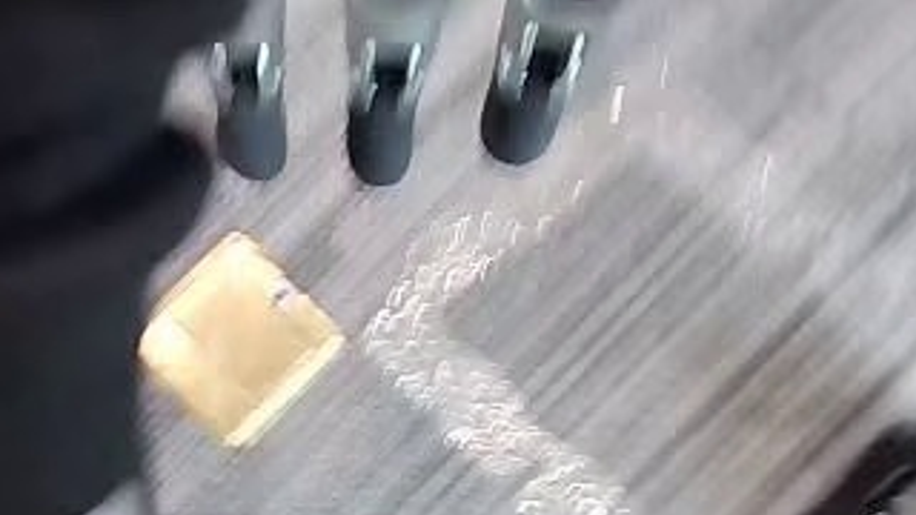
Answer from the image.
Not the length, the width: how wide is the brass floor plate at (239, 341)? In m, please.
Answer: 0.114 m
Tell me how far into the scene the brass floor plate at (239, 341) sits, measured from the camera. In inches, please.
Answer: 23.4 in
